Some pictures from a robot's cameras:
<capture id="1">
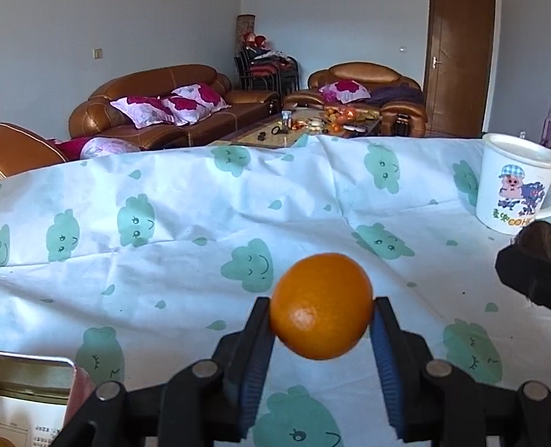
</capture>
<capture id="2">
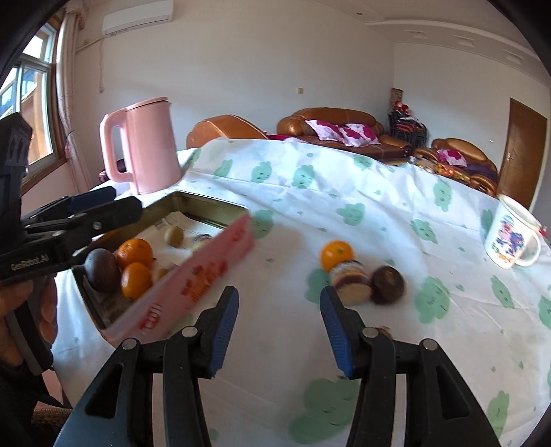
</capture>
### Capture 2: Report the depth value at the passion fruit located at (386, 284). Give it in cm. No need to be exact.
17 cm

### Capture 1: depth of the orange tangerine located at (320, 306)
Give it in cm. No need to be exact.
10 cm

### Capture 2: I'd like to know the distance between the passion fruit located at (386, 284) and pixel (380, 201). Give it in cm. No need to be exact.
22 cm

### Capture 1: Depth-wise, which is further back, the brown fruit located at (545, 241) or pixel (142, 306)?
Pixel (142, 306)

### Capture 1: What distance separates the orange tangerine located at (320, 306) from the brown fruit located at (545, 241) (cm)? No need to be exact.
10 cm

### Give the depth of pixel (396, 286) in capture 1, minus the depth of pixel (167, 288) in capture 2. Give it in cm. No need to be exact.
8 cm

